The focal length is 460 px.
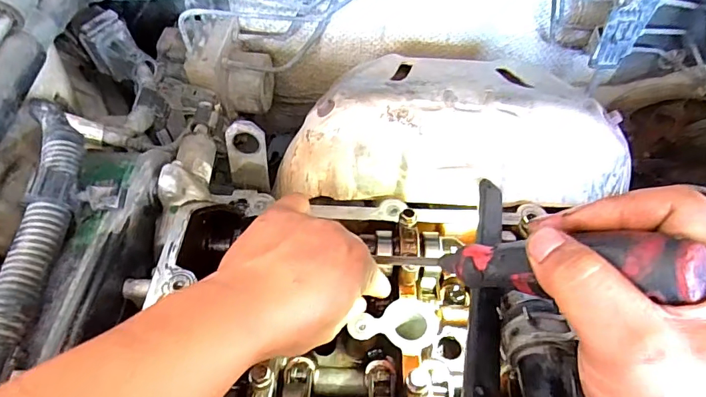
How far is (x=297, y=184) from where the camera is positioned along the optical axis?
0.39 metres

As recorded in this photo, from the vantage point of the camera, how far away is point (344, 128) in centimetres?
35.2

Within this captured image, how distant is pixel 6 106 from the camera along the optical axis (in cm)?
29.9

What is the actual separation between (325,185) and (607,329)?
25.9 centimetres

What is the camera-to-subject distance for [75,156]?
10.99 inches

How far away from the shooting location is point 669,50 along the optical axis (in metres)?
0.56

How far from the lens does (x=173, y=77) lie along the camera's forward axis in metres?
0.47

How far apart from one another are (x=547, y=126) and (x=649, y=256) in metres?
0.21

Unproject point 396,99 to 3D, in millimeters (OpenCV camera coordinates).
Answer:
(34, -77, 360)

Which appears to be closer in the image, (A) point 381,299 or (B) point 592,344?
(B) point 592,344

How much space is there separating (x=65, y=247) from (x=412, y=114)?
0.25m

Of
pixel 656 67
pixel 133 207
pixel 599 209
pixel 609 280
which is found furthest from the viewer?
pixel 656 67

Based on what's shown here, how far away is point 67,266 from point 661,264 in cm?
28.3

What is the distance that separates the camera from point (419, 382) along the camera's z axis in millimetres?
271

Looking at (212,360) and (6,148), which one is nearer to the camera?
(212,360)

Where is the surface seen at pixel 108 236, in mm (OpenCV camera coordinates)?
(-142, 22, 266)

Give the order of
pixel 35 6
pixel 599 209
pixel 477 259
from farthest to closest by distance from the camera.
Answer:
pixel 35 6
pixel 477 259
pixel 599 209

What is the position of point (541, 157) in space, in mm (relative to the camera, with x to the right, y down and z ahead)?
(151, -33, 369)

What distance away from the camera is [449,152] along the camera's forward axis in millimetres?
385

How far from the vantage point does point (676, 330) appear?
0.522 feet

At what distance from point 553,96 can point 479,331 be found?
211 millimetres

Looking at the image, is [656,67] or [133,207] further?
[656,67]

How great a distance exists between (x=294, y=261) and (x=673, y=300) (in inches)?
6.78
